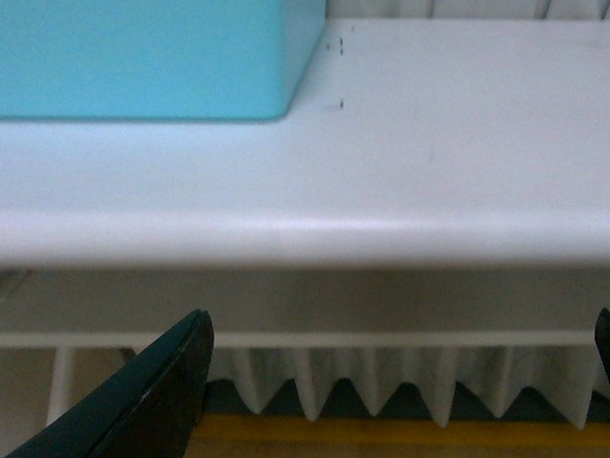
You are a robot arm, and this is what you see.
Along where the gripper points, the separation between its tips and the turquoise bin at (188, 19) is 0.220 meters.
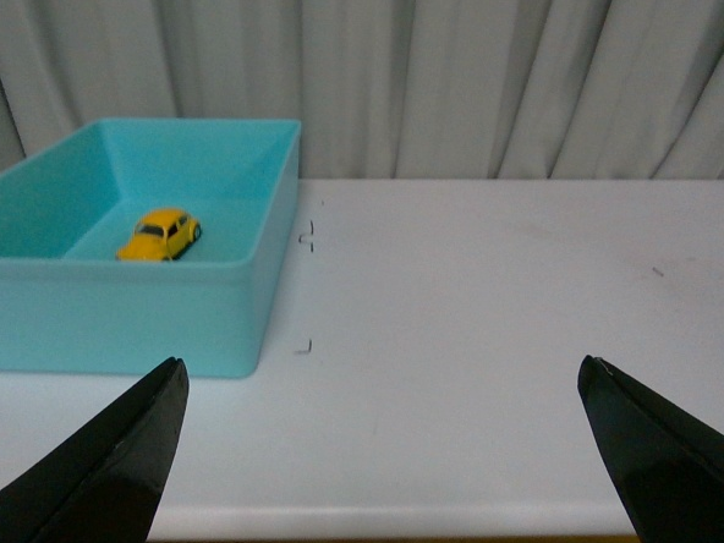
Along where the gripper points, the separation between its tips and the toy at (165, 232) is 0.341 meters.
